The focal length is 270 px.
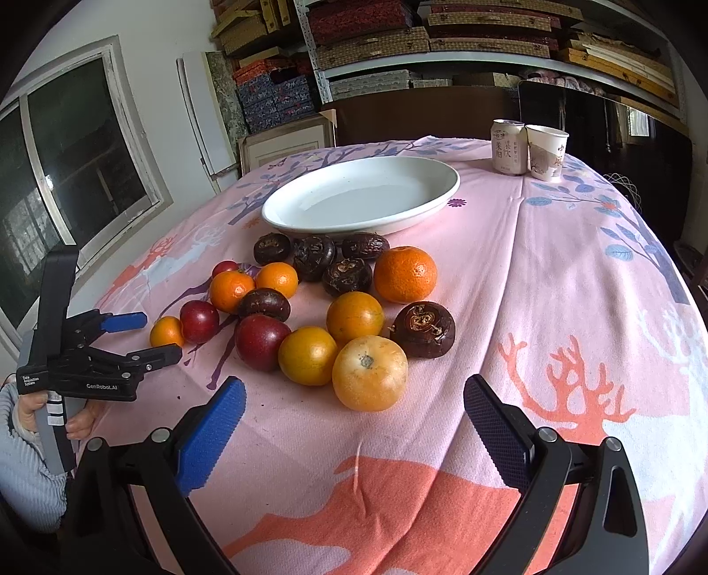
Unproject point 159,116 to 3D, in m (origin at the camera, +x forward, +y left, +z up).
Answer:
(0.888, 1.022, 0.968)

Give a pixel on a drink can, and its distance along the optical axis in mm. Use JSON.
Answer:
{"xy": [509, 146], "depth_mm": 330}

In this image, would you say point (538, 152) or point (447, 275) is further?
point (538, 152)

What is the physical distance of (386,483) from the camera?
113mm

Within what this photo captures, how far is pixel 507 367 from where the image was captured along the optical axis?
5.69 inches

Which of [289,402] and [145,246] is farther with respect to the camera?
[145,246]

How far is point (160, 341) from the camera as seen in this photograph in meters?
0.200

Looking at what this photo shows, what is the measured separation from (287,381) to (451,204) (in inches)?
10.99

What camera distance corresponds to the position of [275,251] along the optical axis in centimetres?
28.1

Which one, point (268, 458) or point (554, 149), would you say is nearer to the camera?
point (268, 458)

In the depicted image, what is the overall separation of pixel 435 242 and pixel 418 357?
0.465ft

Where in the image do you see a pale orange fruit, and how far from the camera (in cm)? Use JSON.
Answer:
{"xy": [370, 374], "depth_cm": 13.3}

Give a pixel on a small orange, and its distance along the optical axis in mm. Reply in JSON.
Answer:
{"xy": [167, 332], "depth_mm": 203}

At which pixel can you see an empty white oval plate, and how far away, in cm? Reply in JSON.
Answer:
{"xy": [361, 195], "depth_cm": 36.7}

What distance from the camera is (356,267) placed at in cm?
21.8

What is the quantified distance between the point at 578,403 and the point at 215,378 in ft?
0.830

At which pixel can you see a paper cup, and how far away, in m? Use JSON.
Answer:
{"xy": [547, 153], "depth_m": 0.289}

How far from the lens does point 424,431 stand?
13.1 centimetres

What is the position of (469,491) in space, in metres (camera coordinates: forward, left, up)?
(0.099, -0.054, -0.091)

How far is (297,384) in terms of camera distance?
0.559 feet

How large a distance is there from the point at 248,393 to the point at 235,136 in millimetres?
1756

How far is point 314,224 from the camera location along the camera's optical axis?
1.061 feet
